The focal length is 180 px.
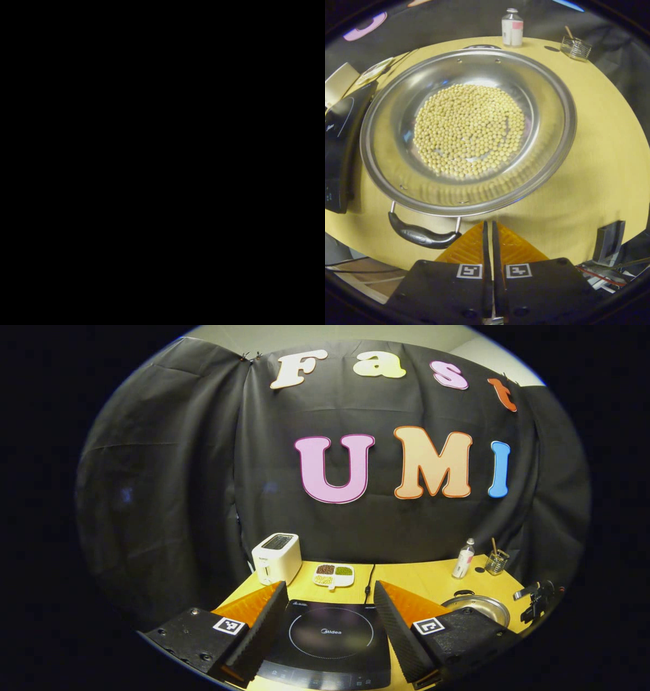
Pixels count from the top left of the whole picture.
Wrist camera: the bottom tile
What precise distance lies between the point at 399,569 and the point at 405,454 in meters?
0.508

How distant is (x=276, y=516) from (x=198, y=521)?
342 millimetres

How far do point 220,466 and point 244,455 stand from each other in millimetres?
129

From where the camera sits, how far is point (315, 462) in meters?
0.643

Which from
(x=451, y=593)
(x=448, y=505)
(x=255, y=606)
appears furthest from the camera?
(x=448, y=505)

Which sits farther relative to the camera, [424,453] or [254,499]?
[254,499]

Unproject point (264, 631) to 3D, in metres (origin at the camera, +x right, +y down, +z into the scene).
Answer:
(-0.038, 0.088, 0.079)

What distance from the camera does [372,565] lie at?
2.247 feet

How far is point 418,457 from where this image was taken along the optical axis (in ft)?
1.688

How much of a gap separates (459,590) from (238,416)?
50.09 inches

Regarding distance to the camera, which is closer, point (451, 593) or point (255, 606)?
point (255, 606)

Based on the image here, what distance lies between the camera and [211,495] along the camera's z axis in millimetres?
636

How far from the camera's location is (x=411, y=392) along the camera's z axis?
464mm

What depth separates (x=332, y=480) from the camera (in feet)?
2.121

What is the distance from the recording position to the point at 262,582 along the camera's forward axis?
0.557 meters

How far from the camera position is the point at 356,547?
0.692 m

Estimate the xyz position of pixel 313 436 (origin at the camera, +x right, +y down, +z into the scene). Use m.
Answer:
(-0.046, -0.306, 0.614)

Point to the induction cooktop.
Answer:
[332,645]
